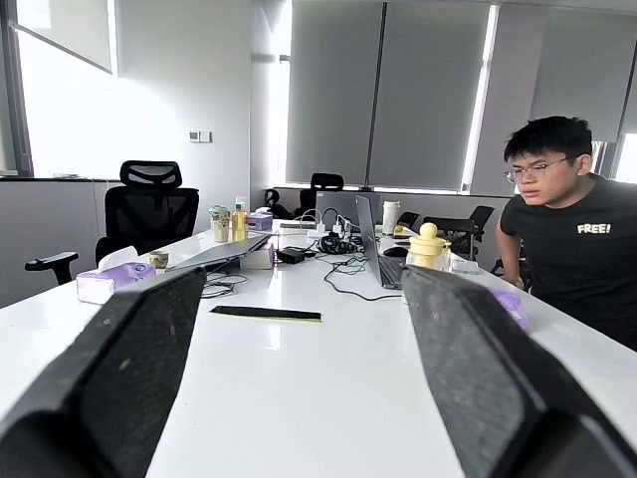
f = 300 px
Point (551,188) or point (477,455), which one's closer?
point (477,455)
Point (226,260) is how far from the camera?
about 78.1 centimeters
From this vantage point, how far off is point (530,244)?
about 97.8 centimeters
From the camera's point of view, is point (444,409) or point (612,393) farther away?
point (612,393)
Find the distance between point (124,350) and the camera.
about 6.2 centimeters
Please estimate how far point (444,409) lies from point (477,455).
about 1.3 centimeters
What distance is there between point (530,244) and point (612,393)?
about 69.2 centimeters
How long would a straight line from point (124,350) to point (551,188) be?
about 101.8 centimeters
